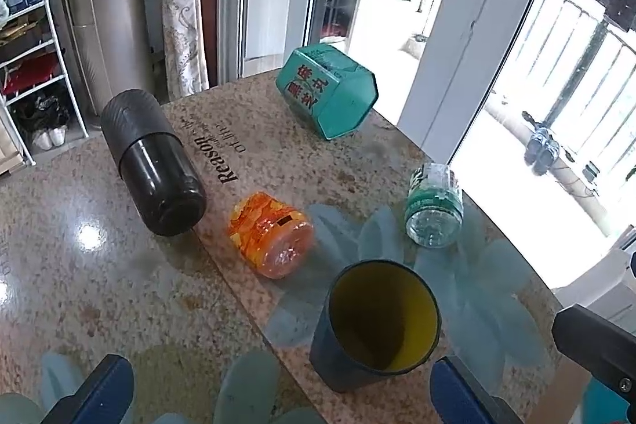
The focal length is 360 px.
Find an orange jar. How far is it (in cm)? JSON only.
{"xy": [272, 234], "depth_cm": 29.1}
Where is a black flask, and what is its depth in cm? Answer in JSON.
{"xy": [153, 163], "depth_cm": 31.5}
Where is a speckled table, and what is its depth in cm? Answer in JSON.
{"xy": [62, 248], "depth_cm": 33.4}
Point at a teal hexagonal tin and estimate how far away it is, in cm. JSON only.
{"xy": [329, 91], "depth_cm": 37.8}
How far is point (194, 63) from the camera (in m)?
1.384
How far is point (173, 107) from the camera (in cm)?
46.1
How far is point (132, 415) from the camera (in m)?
0.263
